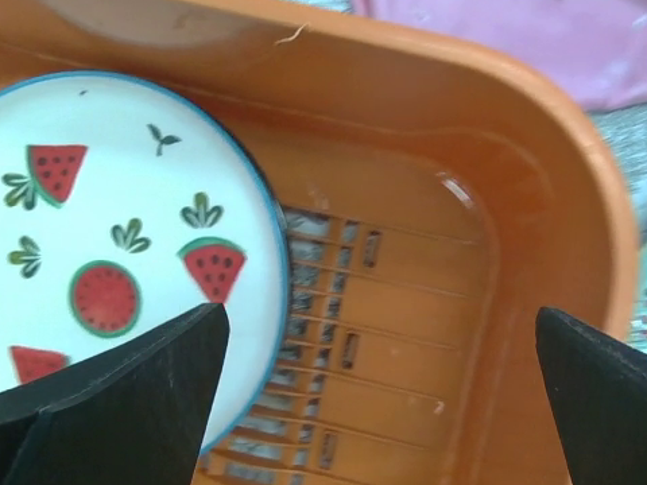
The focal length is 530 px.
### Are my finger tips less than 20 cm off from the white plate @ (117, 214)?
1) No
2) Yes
2

